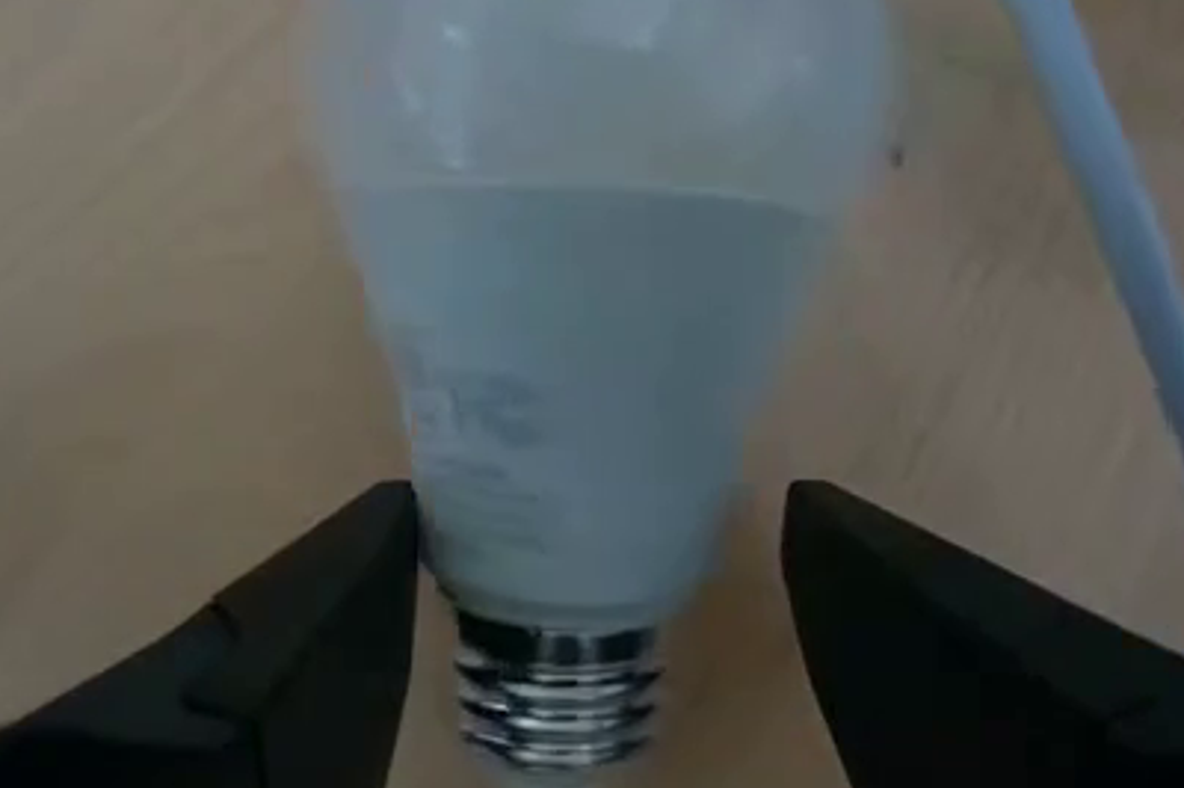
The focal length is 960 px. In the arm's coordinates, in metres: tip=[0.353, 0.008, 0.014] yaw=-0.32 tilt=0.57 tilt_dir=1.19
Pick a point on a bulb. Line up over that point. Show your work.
Bulb: pixel (593, 265)
Spot straight below the gripper: (602, 528)
Offset right in the image ≈ -0.002 m
Offset up in the image ≈ 0.027 m
Image right, in the arm's axes = (cos(yaw), sin(yaw)) = (cos(-0.32), sin(-0.32)) = (0.949, -0.315)
Image up, in the arm's axes = (-sin(yaw), cos(yaw)) = (0.315, 0.949)
Move = offset right * image right + offset up * image up = -0.002 * (0.949, -0.315) + 0.027 * (0.315, 0.949) = (0.007, 0.026) m
Goal = tip + move = (0.353, 0.008) + (0.007, 0.026) = (0.360, 0.034) m
Distance to move = sqrt(0.007^2 + 0.026^2) = 0.027 m
Lined up already (within 0.02 m)? 0.027 >= 0.02, so no
